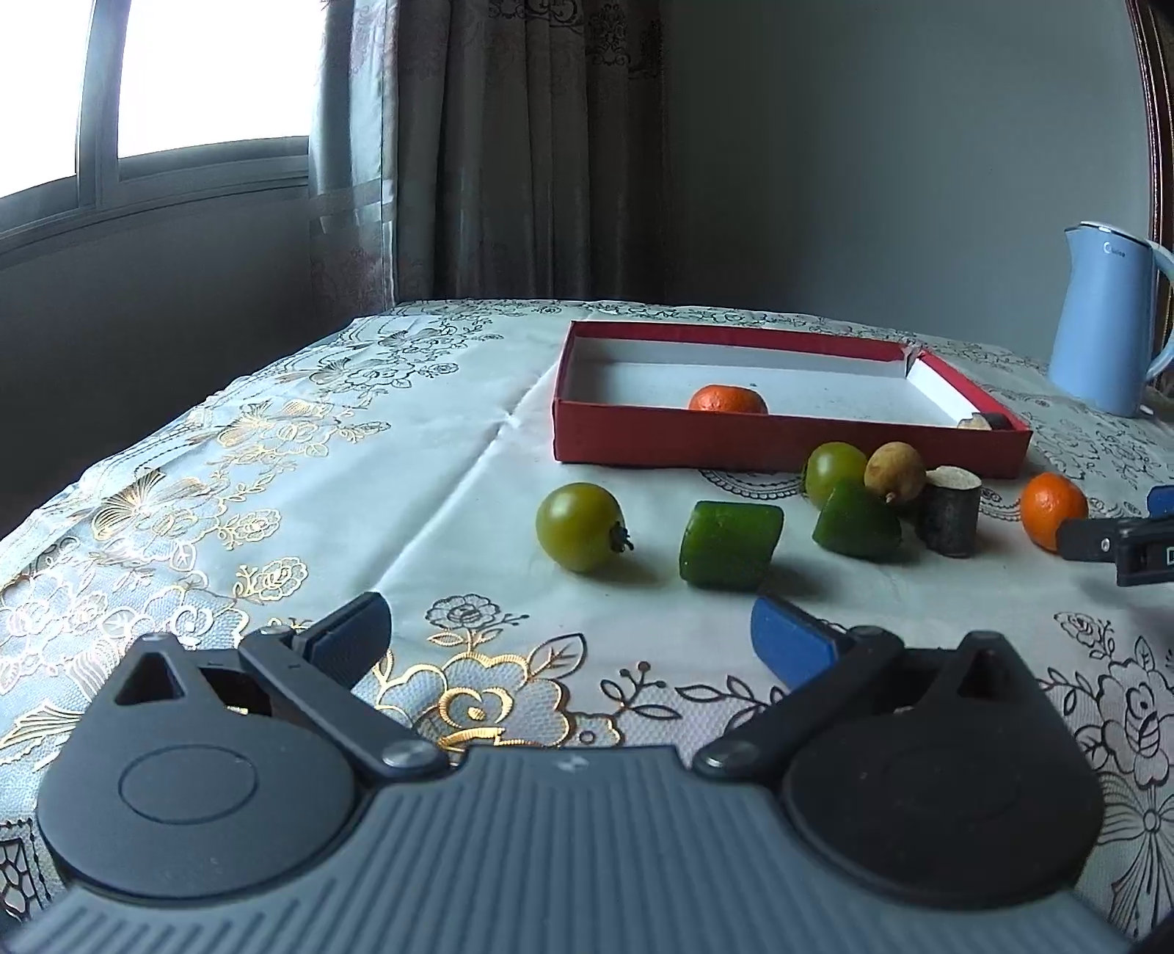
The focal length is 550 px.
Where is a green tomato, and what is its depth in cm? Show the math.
Position in the image: (580, 527)
Endpoints: (561, 487), (601, 567)
Apparent size = sqrt((601 - 561)^2 + (567 - 487)^2) = 89 px
True size ≈ 3.3 cm
Depth = focal length * true size / apparent size = 550 * 3.3 / 89 = 20.4 cm
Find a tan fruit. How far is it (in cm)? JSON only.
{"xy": [894, 472], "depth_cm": 20.9}
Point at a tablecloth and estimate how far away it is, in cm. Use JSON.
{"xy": [309, 470], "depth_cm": 27.9}
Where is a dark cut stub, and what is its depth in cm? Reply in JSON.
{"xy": [951, 508], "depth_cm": 20.4}
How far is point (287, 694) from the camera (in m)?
0.071
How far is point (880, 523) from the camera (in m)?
0.203
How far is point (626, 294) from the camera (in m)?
1.323
